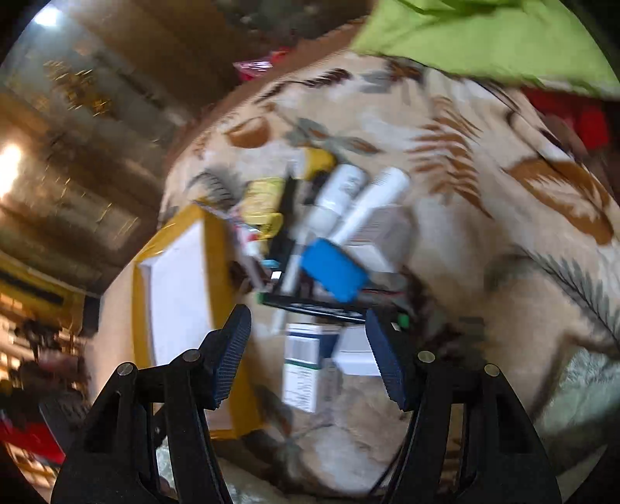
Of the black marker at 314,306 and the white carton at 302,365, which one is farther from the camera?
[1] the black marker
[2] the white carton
[1]
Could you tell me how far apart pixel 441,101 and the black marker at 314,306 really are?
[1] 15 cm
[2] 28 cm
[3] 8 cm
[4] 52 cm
[2]
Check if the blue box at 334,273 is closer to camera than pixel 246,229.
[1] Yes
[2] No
[1]
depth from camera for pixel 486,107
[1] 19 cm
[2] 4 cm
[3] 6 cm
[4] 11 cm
[1]
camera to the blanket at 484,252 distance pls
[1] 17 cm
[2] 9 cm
[1]
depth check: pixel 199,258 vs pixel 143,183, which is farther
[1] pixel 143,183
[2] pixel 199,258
[1]
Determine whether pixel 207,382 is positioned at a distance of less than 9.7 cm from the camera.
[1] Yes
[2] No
[1]
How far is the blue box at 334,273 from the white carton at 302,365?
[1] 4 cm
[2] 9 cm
[2]
